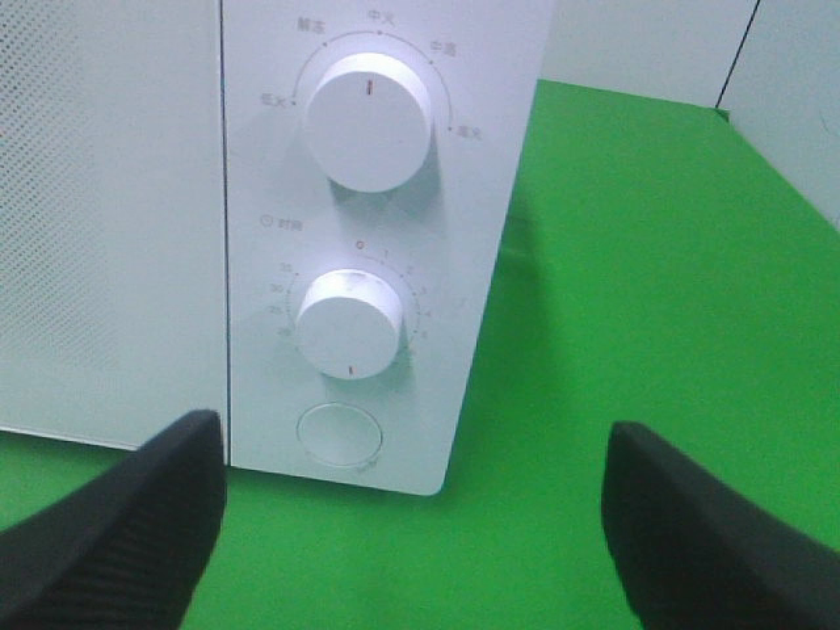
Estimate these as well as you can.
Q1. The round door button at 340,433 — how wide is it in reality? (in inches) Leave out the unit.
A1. 1.3

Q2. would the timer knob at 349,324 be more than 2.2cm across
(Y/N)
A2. Y

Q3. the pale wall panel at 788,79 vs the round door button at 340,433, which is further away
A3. pale wall panel

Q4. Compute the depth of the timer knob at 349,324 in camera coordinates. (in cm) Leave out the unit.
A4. 22.0

